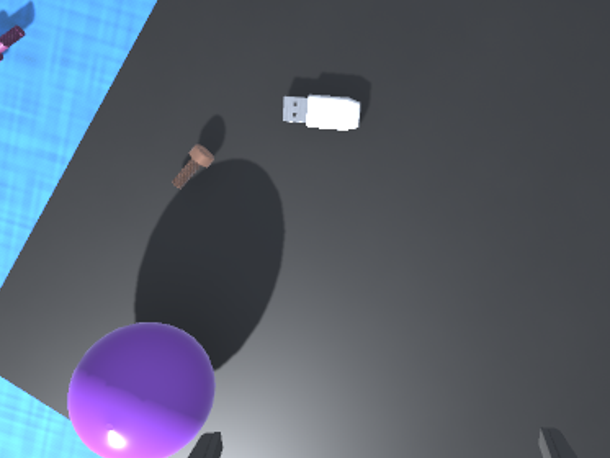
<question>Point 314,157: less than 420 millimetres from camera? Return JSON.</question>
<answer>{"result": true}</answer>
<question>What's the camera's distance to the bolt at 193,164 (mm)? Return JSON.</question>
<answer>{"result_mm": 298}</answer>
<question>Depth estimate for the plug at 322,112, please. Measure in mm. Return JSON.</question>
<answer>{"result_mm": 281}</answer>
<question>Judging from the image, how far is point 583,313 from point 13,138 (mm)? Return JSON.</question>
<answer>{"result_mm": 306}</answer>
<question>How distant is the bolt at 193,164 from point 362,190 (mm)? Return JSON.</question>
<answer>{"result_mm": 84}</answer>
<question>Depth comparison between point 198,231 and the ball at 141,393: which is farther? Return JSON.</question>
<answer>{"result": "point 198,231"}</answer>
